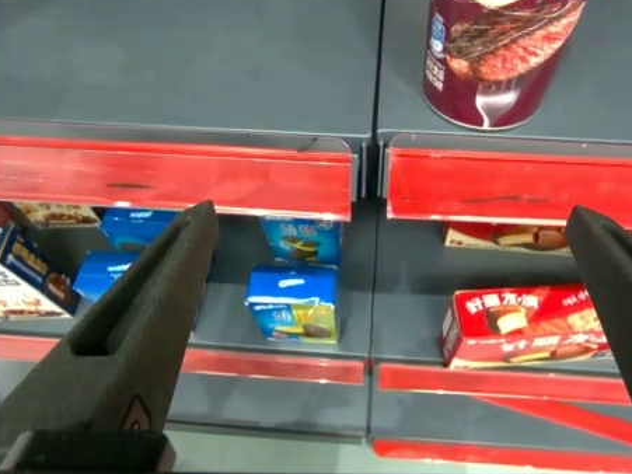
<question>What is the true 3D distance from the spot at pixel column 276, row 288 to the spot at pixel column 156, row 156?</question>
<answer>Close to 9.9 inches.</answer>
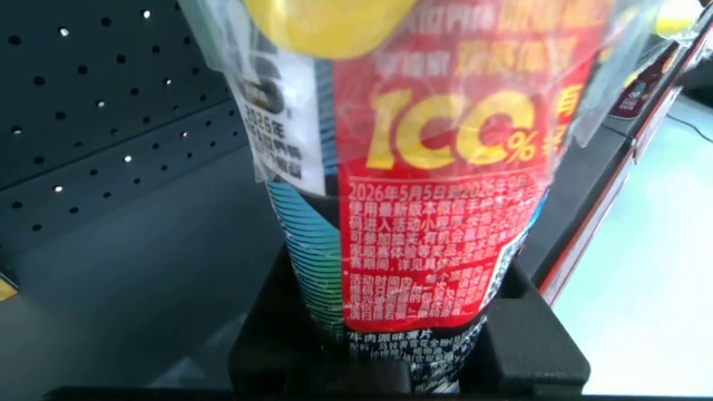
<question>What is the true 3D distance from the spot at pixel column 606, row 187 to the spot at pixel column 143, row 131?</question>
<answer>Close to 18.4 inches.</answer>
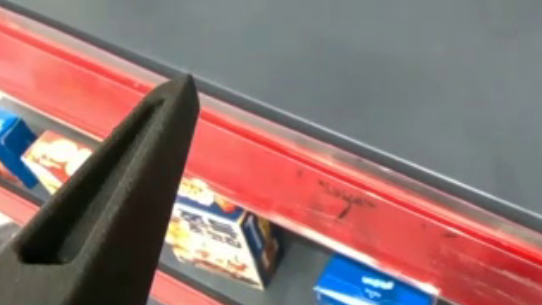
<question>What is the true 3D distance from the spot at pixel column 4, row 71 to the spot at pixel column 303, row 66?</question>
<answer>Close to 5.9 inches.</answer>
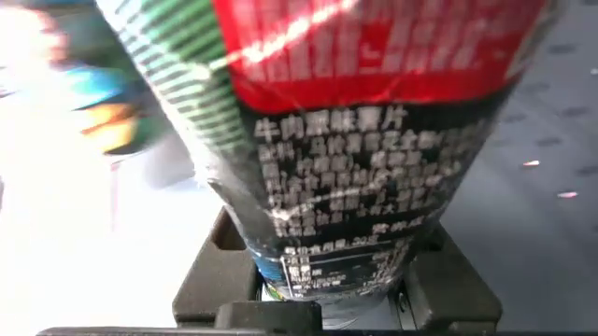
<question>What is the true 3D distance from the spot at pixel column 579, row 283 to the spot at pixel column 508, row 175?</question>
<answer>Close to 3.1 inches.</answer>
